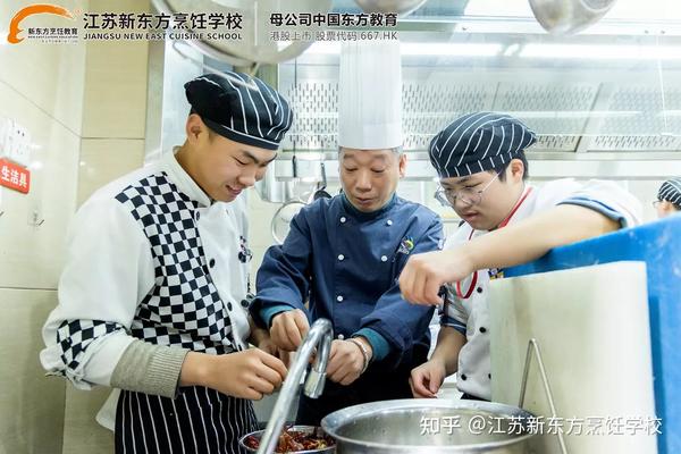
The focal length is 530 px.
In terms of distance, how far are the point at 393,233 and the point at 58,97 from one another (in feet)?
3.68

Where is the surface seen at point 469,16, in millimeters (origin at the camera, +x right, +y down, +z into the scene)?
(502, -821, 2082)

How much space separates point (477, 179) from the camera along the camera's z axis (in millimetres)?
1421

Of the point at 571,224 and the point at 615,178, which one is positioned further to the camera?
the point at 615,178

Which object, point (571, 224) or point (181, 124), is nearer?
point (571, 224)

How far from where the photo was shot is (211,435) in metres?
1.26

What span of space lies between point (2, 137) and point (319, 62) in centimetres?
126

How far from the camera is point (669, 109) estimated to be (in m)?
2.48

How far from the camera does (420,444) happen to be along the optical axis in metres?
0.84

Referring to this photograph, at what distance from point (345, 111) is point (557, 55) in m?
1.19

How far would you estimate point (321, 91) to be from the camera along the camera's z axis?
90.5 inches

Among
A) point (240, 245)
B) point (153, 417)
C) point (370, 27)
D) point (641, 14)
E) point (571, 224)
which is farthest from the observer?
point (641, 14)

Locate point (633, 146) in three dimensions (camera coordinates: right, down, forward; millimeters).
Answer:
(1410, -385, 2566)

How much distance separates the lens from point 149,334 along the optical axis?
3.95 ft

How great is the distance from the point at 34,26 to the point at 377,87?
0.99m

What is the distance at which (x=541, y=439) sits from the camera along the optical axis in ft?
2.63

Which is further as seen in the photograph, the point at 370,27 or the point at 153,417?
the point at 370,27

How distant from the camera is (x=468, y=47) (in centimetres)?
220

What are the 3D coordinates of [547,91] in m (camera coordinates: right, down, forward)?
(0.93, -0.61, 2.38)

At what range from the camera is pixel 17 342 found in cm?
141

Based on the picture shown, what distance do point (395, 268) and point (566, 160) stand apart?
1416mm

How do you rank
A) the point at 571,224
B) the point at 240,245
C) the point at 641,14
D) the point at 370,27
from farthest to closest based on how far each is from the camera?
the point at 641,14, the point at 370,27, the point at 240,245, the point at 571,224

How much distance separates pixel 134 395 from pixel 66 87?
41.4 inches
